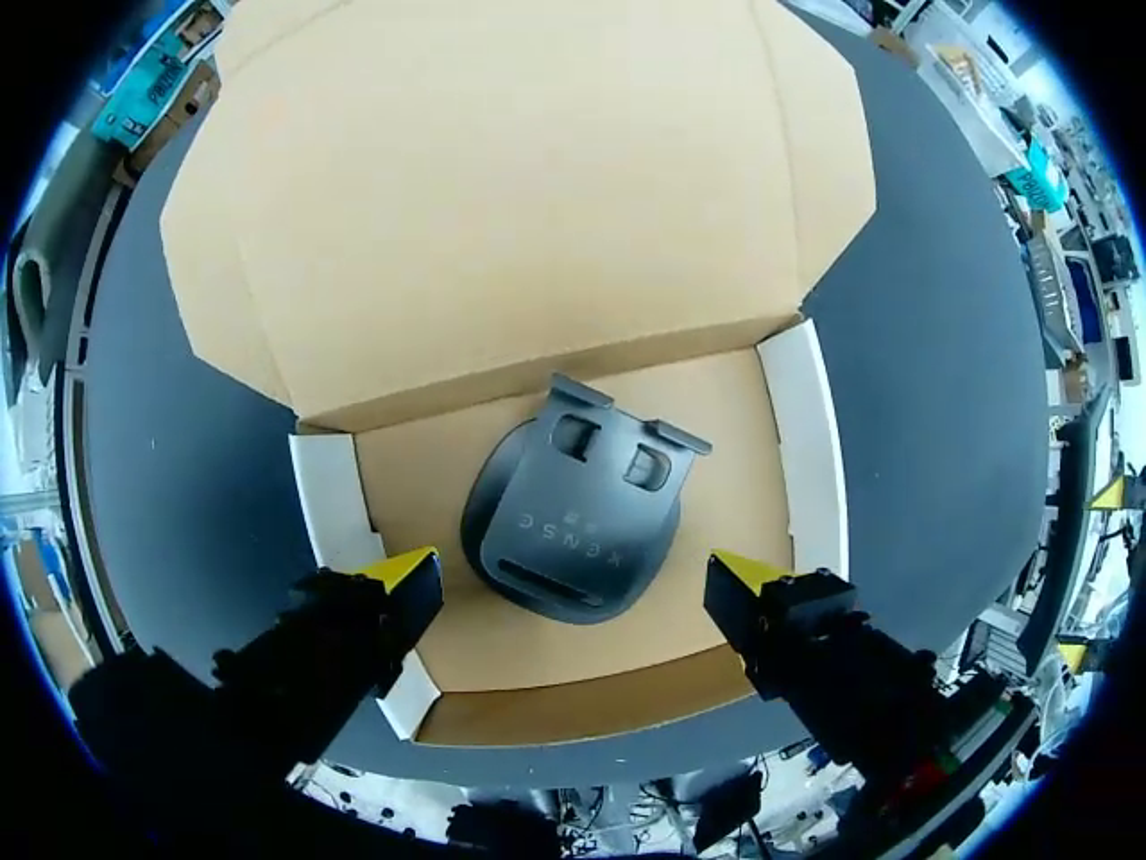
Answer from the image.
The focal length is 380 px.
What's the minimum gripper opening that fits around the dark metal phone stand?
That'd be about 8.0 centimeters.
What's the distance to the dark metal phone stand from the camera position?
I'd estimate 12.6 centimeters.
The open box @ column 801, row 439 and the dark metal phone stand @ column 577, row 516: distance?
The distance is about 9.0 centimeters.
